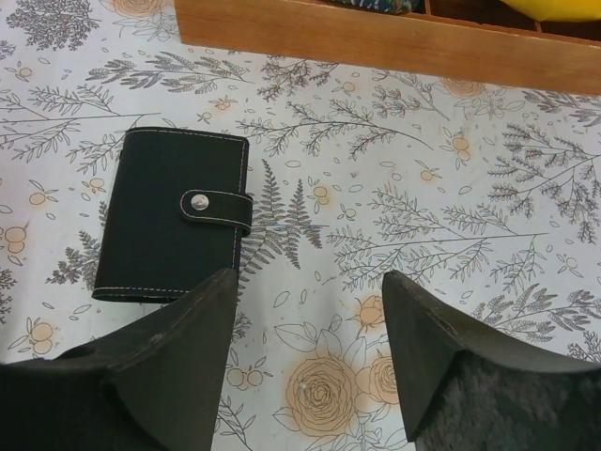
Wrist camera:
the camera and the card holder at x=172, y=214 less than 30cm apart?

Yes.

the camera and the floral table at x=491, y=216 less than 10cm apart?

No.

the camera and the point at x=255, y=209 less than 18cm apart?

No.

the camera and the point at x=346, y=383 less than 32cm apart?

Yes.

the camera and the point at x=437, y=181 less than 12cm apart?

No.

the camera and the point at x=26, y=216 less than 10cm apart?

No.

